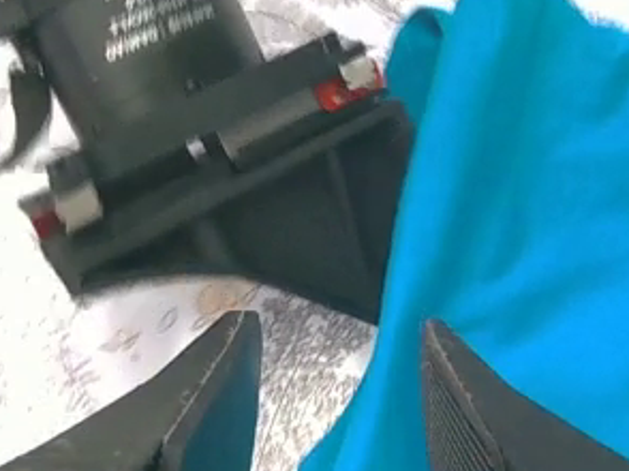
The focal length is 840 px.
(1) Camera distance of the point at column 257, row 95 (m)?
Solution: 0.206
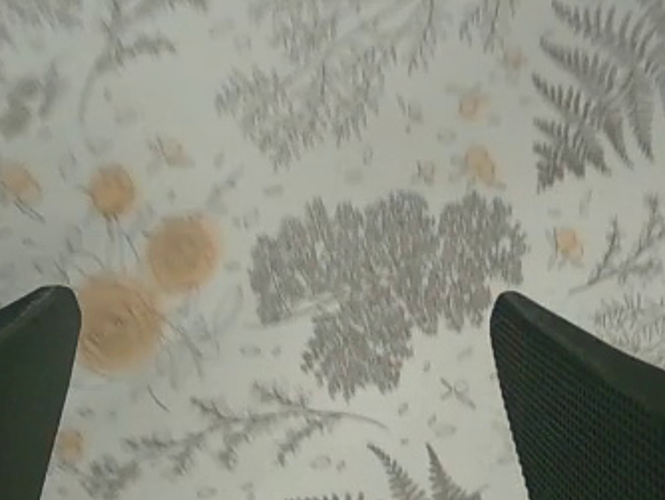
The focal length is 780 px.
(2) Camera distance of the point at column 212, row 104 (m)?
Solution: 0.326
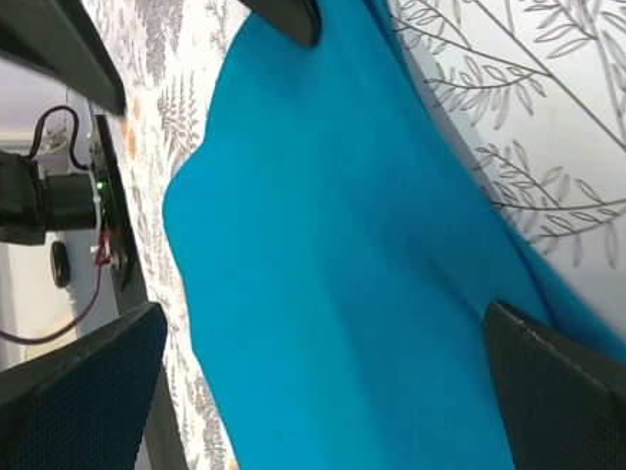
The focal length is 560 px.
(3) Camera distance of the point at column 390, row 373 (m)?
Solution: 0.175
